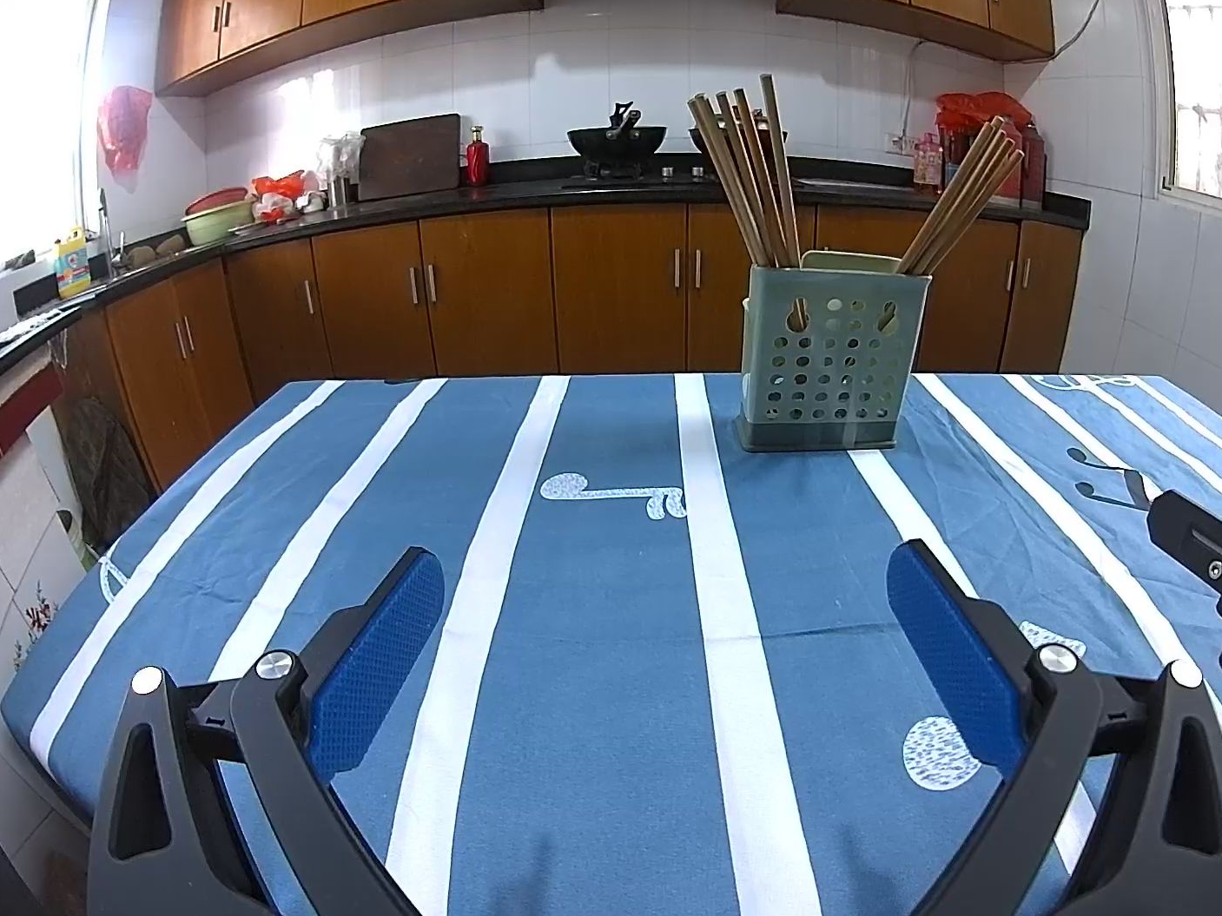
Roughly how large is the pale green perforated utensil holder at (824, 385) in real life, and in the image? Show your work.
True span ≈ 15.3 cm
Opposite edges: (827, 449), (840, 252)
Span in the image = √((840 - 827)² + (449 - 252)²) = 197 px
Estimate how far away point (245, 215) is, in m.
1.50
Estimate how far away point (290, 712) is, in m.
0.05
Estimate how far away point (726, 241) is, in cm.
143.7
